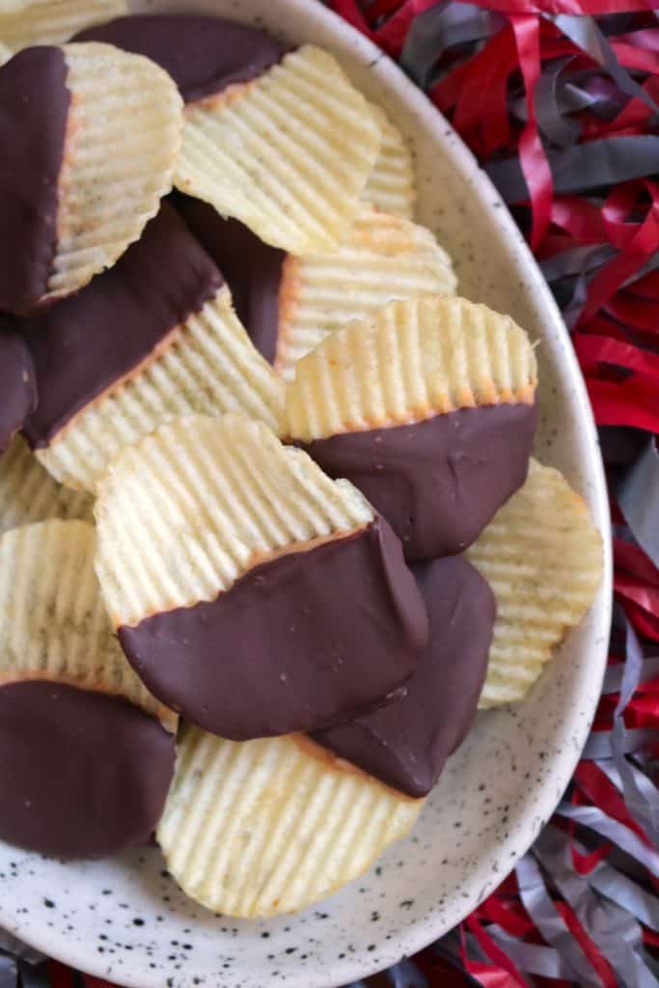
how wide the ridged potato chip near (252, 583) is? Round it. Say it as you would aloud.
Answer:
Two inches.
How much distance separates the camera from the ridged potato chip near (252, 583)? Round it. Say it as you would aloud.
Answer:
Eleven inches.
